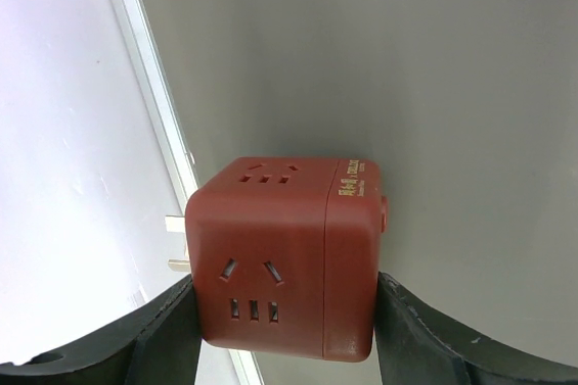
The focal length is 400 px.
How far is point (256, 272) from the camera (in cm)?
11.9
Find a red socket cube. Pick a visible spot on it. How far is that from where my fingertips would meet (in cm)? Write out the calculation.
Where the fingertips would meet: at (288, 281), depth ~ 14.9 cm
Red socket cube: at (270, 250), depth ~ 11.5 cm
Ahead = object depth - fingertip depth = 11.5 - 14.9 = -3.4 cm
Right of the fingertips ~ -0.5 cm
Down from the fingertips ~ -1.3 cm
Straight-line distance = sqrt(ahead**2 + right**2 + down**2) = sqrt((-3.4)**2 + (-0.5)**2 + (-1.3)**2) = 3.7 cm
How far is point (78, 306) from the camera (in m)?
0.221
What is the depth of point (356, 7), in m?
0.136
